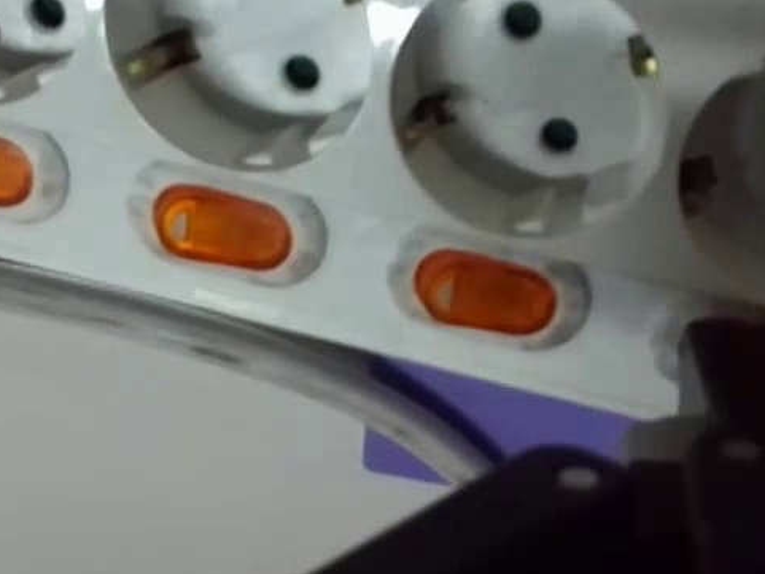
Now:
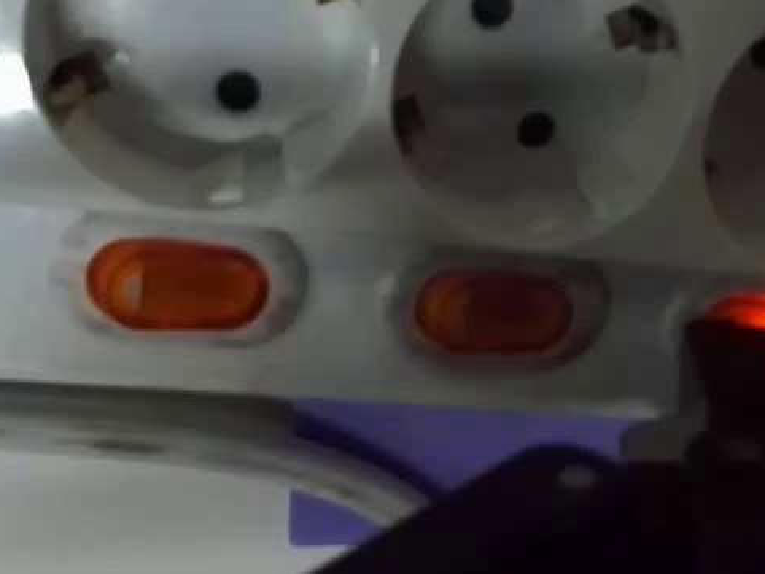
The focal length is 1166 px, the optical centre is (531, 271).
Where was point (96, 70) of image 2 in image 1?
[189, 44]
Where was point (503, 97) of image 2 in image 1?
[529, 102]
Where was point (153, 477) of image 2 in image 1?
[256, 387]
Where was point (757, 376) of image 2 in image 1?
on the gripper
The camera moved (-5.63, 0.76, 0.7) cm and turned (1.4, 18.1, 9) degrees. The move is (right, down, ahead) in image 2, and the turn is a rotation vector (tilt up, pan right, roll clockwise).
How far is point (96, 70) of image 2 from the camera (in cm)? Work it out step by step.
Match in image 1: (189, 44)
Lens distortion: small
Without the rotation = (189, 44) rotated by (-1.4, -18.1, -9) degrees = (-302, 136)
Disparity in x = -302 − 96 = -398 px
Pixels from centre = -302 − 531 = -833 px
Depth = (focal length × move right − pixels from centre × move ahead) / disparity = (1166 × (-5.63) − (-833) × 0.7) / (-398) = (-6564.58 − (-583.1)) / (-398) = -5981.48 / (-398) = 15.0 cm
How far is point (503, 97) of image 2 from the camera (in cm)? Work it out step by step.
Match in image 1: (529, 102)
Lens distortion: small
Without the rotation = (529, 102) rotated by (-1.4, -18.1, -9) degrees = (123, 155)
Disparity in x = 123 − 503 = -380 px
Pixels from centre = 123 − 531 = -408 px
Depth = (focal length × move right − pixels from centre × move ahead) / disparity = (1166 × (-5.63) − (-408) × 0.7) / (-380) = (-6564.58 − (-285.6)) / (-380) = -6278.98 / (-380) = 16.5 cm
